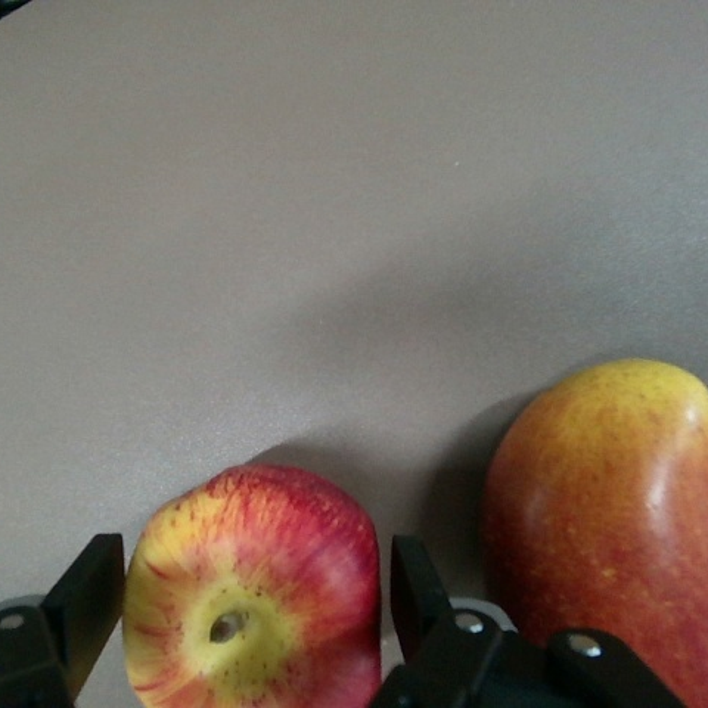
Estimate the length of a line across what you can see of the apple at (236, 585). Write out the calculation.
Physical span ~ 6.0 cm
Edges: (126, 585), (378, 585)
Span in pixels = 378 - 126 = 252 px
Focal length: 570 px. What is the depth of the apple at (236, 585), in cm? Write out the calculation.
Depth = focal length * physical span / span in pixels = 570 * 6.0 / 252 = 13.6 cm
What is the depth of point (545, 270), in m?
0.184
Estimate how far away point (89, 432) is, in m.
0.204
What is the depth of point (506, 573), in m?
0.145
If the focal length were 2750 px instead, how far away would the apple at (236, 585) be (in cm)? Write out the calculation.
Depth = focal length * physical span / span in pixels = 2750 * 6.0 / 252 = 65.5 cm
